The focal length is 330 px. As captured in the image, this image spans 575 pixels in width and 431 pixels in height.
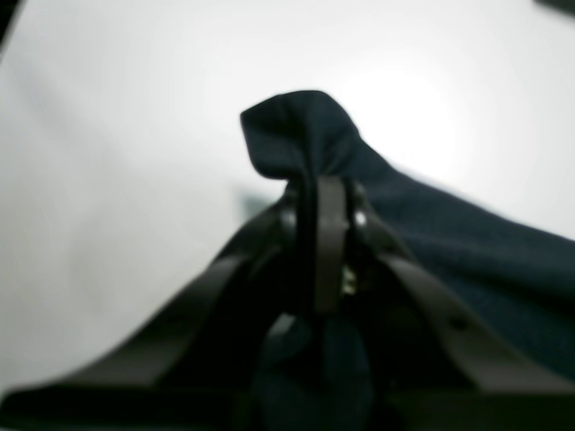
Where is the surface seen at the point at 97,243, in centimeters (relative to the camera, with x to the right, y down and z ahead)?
(-10.5, 1.6, 19.1)

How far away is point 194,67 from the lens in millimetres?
200

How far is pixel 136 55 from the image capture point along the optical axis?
208 millimetres

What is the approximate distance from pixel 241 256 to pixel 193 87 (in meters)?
0.148

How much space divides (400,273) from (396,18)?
16.9 cm

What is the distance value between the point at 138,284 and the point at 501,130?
208mm

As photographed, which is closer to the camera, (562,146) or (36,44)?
(562,146)

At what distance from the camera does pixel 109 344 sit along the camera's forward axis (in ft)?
0.586

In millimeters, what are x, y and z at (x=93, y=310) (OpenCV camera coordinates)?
(-104, 51, 184)

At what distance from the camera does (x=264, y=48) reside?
194 millimetres

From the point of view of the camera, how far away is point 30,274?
195 mm

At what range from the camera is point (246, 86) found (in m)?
0.191

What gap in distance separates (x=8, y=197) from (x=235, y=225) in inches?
5.54

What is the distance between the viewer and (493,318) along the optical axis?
0.443 feet

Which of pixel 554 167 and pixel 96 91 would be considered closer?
pixel 554 167

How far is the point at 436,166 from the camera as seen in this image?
16.2 cm

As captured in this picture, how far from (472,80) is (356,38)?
0.068 meters

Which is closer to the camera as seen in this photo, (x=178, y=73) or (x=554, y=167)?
(x=554, y=167)

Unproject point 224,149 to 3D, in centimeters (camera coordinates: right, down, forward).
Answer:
(-3.5, -3.7, 18.7)

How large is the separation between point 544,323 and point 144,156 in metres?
0.220

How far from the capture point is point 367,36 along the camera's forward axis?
182 millimetres
